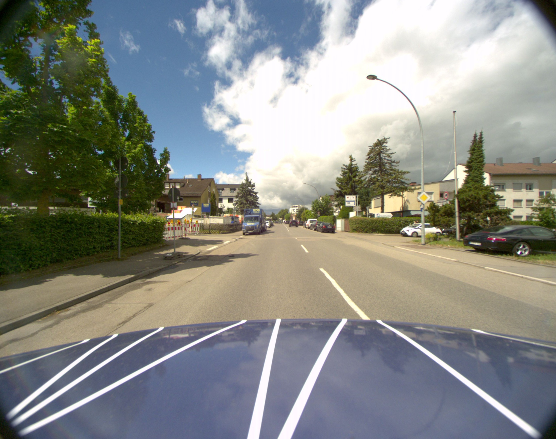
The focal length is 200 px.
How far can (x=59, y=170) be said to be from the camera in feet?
21.8

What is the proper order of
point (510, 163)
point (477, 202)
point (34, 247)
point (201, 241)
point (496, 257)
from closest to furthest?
point (34, 247)
point (496, 257)
point (477, 202)
point (201, 241)
point (510, 163)

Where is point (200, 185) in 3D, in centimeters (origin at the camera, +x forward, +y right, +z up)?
(4117, -1659, 769)

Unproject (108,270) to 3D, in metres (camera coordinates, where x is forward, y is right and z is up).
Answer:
(6.46, -5.63, -1.62)

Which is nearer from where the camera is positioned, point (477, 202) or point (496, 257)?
point (496, 257)

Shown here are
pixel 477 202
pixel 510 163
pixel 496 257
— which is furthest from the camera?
pixel 510 163

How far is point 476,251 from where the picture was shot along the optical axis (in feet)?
31.1

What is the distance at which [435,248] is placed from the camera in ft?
35.5

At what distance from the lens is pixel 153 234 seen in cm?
1039

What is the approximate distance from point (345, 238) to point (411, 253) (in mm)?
7560

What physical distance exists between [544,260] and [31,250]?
16.7 metres

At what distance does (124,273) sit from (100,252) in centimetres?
264

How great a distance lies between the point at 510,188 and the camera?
31835 millimetres

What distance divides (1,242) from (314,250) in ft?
33.4

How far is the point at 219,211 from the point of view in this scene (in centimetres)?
4424

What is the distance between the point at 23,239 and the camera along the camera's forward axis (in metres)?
5.06

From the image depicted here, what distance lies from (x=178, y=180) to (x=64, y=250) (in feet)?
138

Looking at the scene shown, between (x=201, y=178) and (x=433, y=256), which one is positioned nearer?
(x=433, y=256)

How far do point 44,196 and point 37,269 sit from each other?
2.11 metres

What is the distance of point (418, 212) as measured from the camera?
90.8 ft

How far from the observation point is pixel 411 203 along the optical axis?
90.5 feet

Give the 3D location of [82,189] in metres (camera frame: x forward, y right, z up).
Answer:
(6.09, -6.12, 1.00)

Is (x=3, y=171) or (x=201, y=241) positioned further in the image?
(x=201, y=241)
